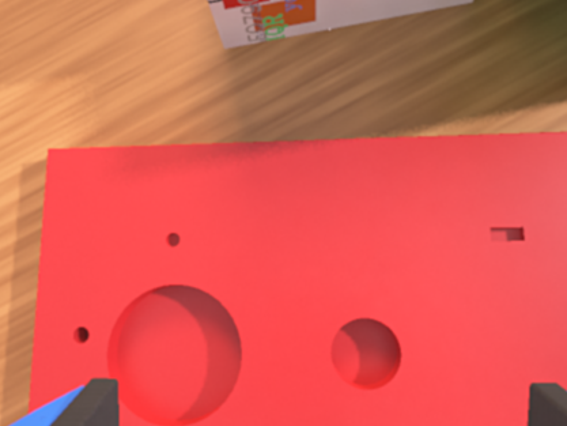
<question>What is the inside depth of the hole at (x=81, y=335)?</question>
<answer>~10 millimetres</answer>
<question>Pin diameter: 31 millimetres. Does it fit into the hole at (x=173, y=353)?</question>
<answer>yes</answer>
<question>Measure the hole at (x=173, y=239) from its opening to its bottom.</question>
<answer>~4 millimetres</answer>
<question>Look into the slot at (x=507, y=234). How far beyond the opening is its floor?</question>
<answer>~4 millimetres</answer>
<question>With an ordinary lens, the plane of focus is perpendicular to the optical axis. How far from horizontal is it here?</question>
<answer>~11 degrees</answer>
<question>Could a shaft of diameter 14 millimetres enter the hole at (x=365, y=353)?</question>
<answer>yes</answer>
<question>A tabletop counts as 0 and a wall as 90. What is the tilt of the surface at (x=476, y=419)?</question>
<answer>~0 degrees</answer>
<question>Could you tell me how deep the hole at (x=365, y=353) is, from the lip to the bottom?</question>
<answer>~10 millimetres</answer>
